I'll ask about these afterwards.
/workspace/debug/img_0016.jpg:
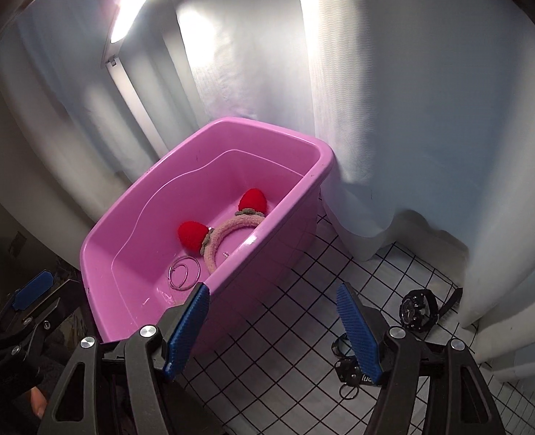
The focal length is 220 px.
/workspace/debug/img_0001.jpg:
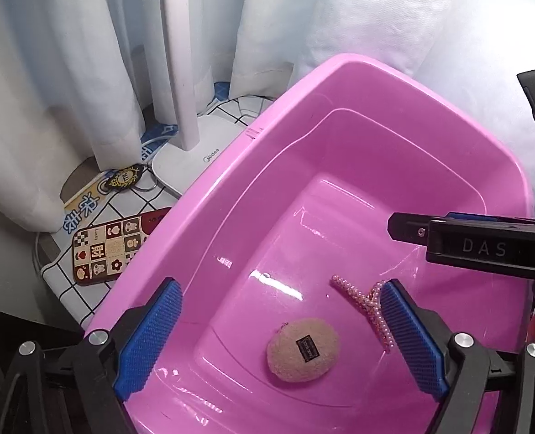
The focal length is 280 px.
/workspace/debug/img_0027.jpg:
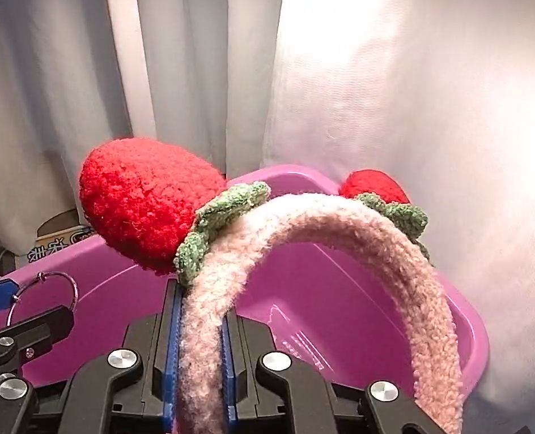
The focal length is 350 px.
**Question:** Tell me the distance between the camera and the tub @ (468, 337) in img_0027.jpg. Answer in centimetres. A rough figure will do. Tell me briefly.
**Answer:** Approximately 20cm.

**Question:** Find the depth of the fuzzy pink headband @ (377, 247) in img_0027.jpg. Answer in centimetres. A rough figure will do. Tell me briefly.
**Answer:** The fuzzy pink headband @ (377, 247) in img_0027.jpg sits about 12cm away.

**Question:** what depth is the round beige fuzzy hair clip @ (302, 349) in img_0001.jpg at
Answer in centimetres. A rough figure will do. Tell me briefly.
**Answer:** Approximately 25cm.

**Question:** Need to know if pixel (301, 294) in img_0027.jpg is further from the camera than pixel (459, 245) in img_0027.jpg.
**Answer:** yes

